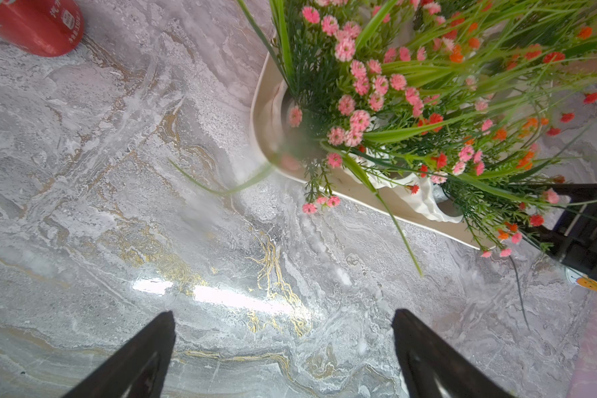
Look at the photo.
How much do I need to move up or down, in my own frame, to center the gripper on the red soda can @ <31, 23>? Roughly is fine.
12 centimeters up.
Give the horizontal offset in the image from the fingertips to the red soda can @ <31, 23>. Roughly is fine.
19 centimeters to the left.
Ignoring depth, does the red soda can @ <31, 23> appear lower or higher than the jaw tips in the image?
Higher.
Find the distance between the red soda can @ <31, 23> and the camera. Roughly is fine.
Around 17 centimeters.
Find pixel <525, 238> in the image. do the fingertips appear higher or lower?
Lower.
